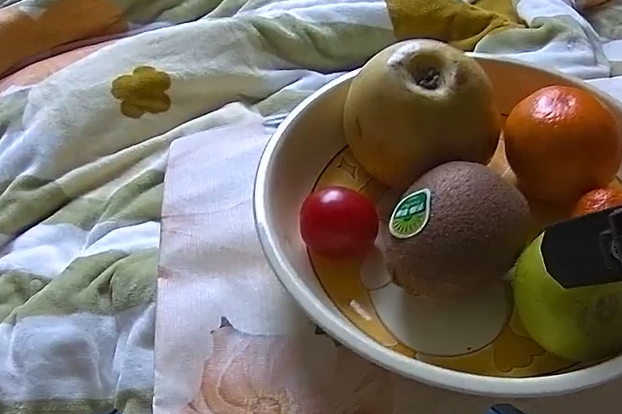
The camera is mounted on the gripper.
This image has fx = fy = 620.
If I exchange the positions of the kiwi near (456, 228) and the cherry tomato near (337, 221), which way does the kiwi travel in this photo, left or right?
Left
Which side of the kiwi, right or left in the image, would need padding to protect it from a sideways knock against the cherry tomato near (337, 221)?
Left
